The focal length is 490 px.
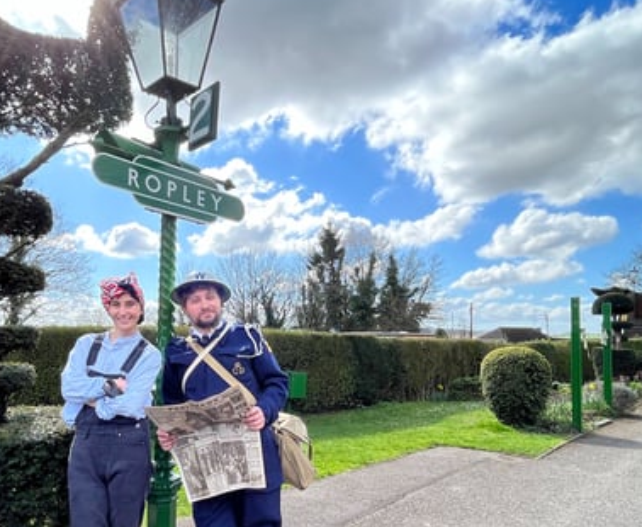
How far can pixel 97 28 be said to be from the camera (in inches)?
175

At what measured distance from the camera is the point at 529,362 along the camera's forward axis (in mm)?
10134

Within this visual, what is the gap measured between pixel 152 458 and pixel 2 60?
10.3 feet

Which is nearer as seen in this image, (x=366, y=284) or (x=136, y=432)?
(x=136, y=432)

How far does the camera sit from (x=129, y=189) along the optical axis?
2468 millimetres

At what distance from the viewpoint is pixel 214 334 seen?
246 cm

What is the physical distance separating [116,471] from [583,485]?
5.82 meters

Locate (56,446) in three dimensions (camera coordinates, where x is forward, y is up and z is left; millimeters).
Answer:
(2402, -996, 1441)

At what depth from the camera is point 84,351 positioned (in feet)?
7.67

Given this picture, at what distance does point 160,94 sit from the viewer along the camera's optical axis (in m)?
3.06

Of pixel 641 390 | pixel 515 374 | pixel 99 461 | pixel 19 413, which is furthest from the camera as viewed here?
pixel 641 390

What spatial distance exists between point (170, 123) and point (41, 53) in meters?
1.71

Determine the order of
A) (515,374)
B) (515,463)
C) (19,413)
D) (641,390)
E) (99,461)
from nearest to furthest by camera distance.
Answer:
(99,461) < (19,413) < (515,463) < (515,374) < (641,390)

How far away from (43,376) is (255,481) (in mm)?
7764

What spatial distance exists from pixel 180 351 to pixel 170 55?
176 centimetres

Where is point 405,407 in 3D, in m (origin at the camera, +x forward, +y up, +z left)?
(14.53, -4.31, -2.39)

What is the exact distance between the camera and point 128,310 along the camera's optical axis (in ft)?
8.12

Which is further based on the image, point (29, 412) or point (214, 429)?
point (29, 412)

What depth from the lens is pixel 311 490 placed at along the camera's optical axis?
17.5 ft

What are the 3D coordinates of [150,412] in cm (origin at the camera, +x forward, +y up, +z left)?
(211, -69, 79)

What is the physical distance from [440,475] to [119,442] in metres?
5.02

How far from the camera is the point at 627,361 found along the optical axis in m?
22.7

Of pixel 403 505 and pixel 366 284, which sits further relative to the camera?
pixel 366 284
